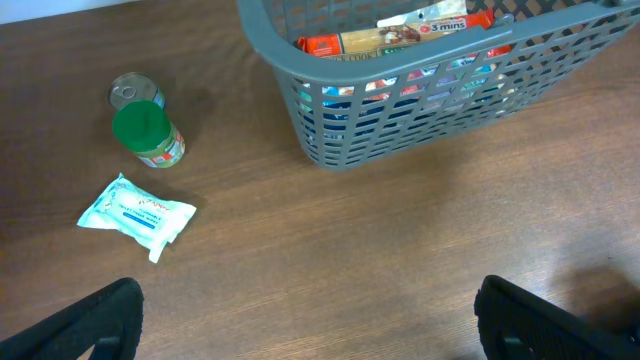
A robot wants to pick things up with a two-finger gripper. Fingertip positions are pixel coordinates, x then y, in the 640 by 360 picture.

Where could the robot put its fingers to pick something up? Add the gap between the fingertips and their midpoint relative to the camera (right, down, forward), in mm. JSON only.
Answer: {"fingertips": [[126, 243], [160, 191]], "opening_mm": 81, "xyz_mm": [-244, 50, 446]}

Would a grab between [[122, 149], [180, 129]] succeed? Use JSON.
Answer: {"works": true}

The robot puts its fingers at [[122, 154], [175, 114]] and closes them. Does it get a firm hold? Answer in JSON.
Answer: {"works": true}

